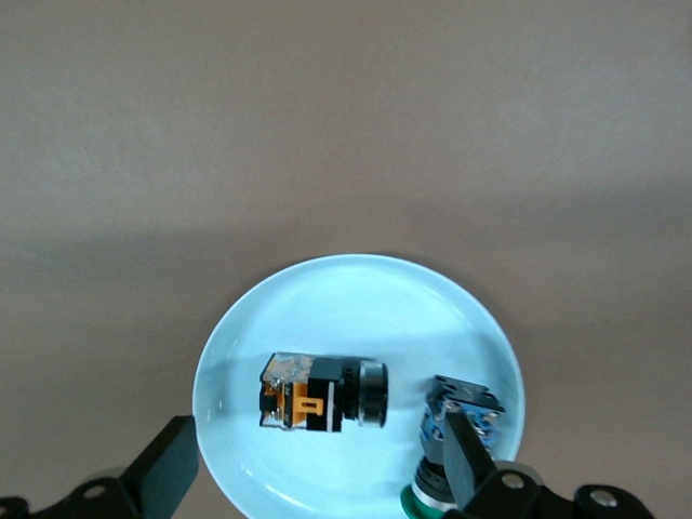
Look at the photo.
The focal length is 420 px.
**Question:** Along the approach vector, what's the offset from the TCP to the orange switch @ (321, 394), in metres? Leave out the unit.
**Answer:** 0.045

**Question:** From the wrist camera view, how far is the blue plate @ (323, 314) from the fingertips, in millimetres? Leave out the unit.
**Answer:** 82

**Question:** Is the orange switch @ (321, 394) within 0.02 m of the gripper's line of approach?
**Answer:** yep

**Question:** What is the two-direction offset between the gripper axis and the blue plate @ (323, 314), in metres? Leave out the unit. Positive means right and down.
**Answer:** [-0.004, -0.027]

